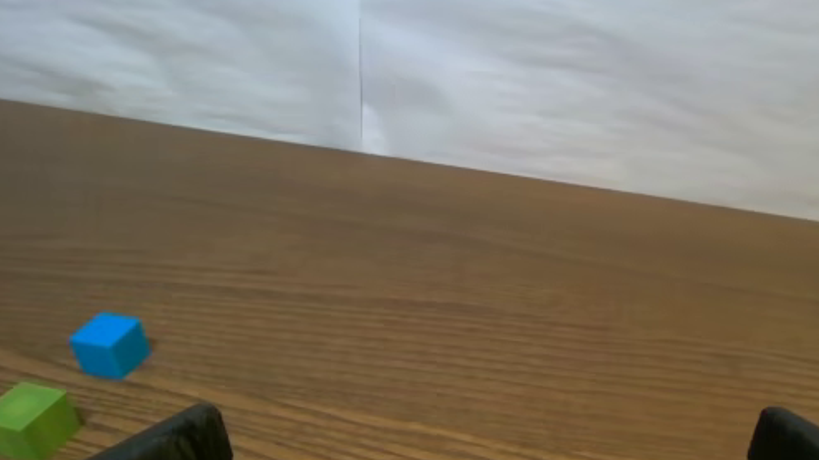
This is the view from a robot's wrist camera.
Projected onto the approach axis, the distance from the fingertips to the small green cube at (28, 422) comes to 12 cm.
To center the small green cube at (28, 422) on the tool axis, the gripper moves 22 cm left and 11 cm down.
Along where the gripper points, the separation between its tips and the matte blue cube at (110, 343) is 18 cm.
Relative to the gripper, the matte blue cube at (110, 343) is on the left.
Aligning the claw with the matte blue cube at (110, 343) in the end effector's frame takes 22 cm left and 11 cm down.
